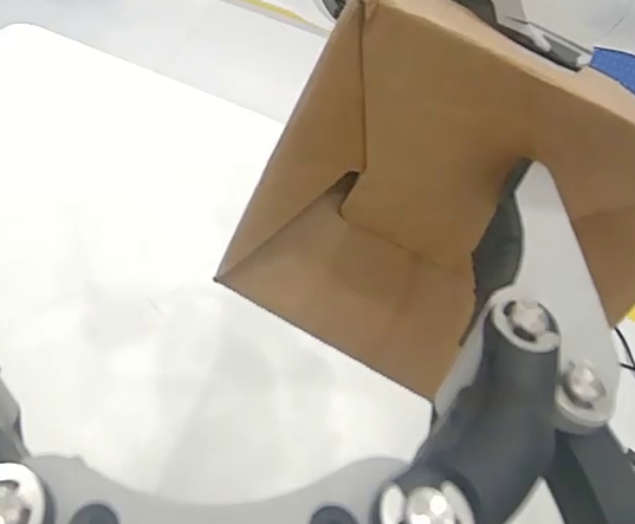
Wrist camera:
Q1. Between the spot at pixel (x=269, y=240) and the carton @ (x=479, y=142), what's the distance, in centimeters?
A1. about 5.2 centimetres

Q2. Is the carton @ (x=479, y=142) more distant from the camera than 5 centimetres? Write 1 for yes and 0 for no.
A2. 1

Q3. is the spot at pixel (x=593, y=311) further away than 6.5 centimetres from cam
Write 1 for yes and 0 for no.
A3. 1

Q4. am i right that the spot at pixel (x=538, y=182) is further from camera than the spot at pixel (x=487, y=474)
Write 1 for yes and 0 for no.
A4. 1

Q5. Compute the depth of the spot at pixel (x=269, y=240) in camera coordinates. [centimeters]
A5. about 13.8 centimetres

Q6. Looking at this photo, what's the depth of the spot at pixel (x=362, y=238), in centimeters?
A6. about 13.8 centimetres

